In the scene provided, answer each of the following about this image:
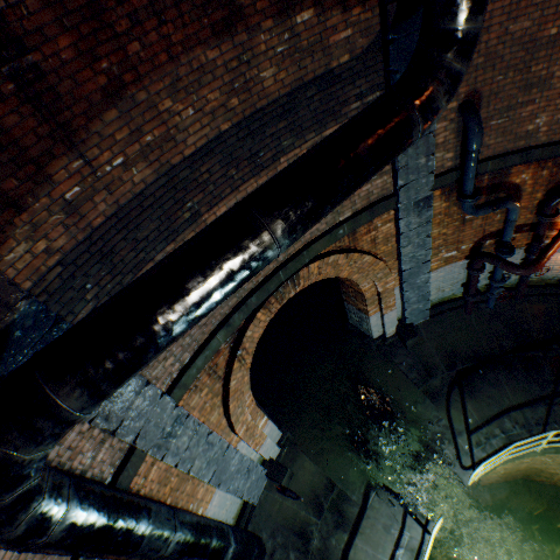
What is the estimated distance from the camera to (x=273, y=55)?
4042 mm

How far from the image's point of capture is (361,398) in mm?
9617

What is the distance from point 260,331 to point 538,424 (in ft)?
20.9

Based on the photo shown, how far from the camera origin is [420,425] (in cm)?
876

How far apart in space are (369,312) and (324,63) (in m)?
5.81

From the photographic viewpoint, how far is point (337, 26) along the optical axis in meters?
4.16

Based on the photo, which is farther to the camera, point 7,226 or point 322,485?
point 322,485

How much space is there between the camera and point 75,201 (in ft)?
11.4

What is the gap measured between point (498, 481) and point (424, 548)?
19.5 feet

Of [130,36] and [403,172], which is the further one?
[403,172]

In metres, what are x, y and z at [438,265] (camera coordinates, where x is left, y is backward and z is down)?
(-3.58, -8.35, -0.35)

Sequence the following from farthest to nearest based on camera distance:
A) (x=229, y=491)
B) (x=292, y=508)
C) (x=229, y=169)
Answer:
(x=292, y=508) → (x=229, y=491) → (x=229, y=169)

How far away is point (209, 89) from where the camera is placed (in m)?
3.87

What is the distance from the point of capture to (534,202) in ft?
23.3

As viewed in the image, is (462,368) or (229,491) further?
(462,368)

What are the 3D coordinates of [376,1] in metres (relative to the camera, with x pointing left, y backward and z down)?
(-1.13, -4.12, -3.26)

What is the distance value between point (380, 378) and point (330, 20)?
8.04 meters

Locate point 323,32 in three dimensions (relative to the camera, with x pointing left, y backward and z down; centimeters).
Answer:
(-51, -414, -289)

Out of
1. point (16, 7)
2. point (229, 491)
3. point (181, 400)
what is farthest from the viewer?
point (229, 491)

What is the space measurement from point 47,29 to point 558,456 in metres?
12.7

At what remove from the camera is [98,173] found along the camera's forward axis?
11.6 feet

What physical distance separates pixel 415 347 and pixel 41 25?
367 inches

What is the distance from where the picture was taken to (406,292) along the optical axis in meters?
8.44
